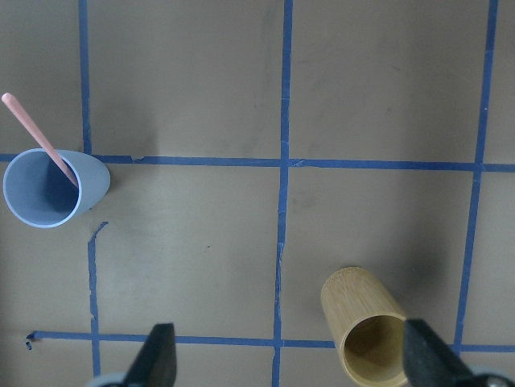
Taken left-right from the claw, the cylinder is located 8.8cm to the right.
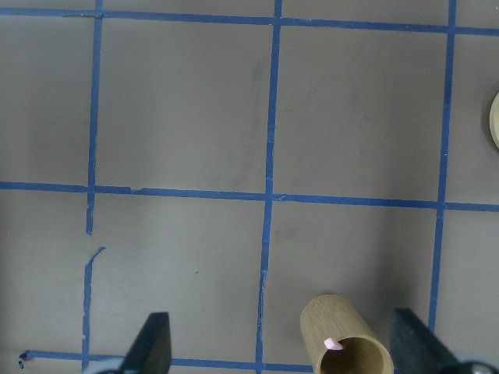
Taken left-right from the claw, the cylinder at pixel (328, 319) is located 7.8cm to the right.
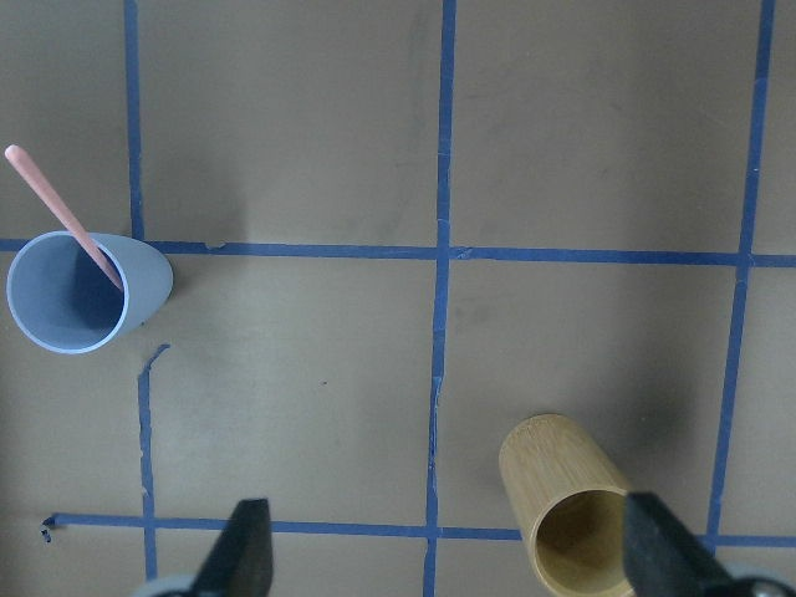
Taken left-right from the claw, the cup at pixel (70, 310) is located 25.1cm to the left.
